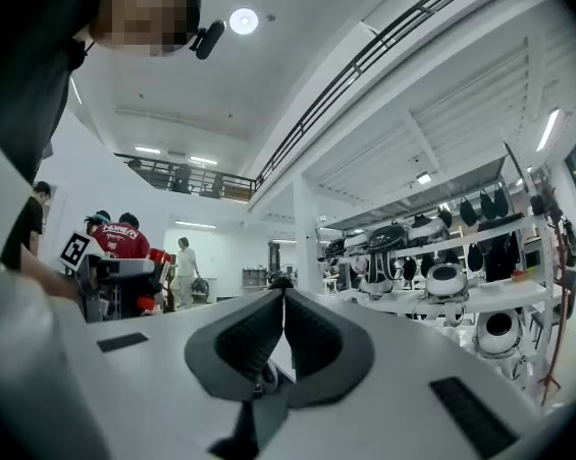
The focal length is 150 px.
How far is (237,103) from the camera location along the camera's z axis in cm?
346.4

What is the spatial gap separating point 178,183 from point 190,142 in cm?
259.5

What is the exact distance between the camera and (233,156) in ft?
19.028

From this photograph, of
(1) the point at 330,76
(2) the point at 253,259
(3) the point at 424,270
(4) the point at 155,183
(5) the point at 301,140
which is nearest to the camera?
(3) the point at 424,270

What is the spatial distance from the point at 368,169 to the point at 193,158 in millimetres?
6527

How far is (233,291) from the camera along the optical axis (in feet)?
15.085

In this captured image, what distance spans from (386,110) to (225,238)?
4.988 m

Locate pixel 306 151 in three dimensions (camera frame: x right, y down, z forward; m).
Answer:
(0.256, -1.079, 1.941)

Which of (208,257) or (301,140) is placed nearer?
(301,140)

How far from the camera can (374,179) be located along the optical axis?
8.638 ft

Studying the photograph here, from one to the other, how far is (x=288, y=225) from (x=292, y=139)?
9.423 feet

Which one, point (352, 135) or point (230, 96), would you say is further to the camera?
point (230, 96)

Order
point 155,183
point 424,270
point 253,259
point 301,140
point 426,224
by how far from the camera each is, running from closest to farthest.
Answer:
point 426,224, point 424,270, point 301,140, point 155,183, point 253,259

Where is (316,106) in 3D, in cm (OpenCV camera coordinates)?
(50.4, -210.6, 214.2)

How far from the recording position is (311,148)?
185.1cm

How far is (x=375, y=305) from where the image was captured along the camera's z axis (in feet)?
3.725

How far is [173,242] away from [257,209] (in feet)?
9.197

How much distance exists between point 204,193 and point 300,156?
309.1 cm

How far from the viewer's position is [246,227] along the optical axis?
5045mm

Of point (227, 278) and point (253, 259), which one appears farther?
point (253, 259)

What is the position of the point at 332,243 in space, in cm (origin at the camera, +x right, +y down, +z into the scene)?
(52.6, 16.5, 177.7)

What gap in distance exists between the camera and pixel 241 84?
291.1 cm

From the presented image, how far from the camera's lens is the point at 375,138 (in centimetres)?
163.4
